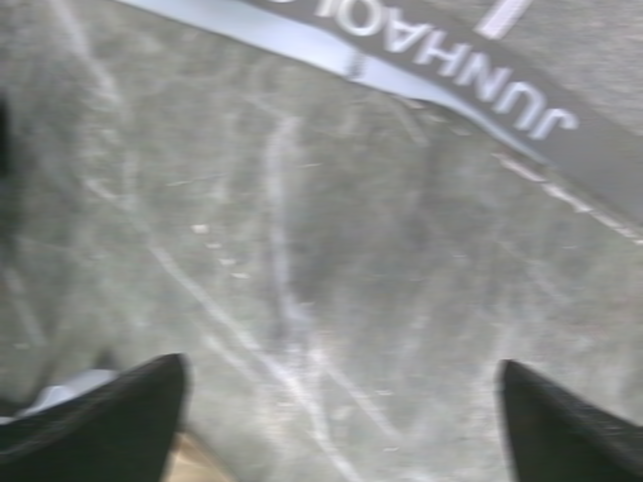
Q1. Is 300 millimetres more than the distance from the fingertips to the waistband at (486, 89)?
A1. yes

